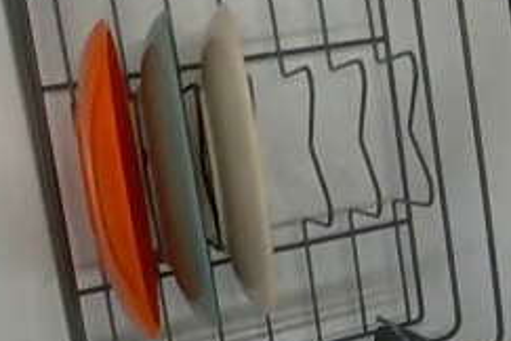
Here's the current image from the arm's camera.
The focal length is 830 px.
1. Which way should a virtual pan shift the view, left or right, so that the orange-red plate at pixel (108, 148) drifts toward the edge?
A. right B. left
A
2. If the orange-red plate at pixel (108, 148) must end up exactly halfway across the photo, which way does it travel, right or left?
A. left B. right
B
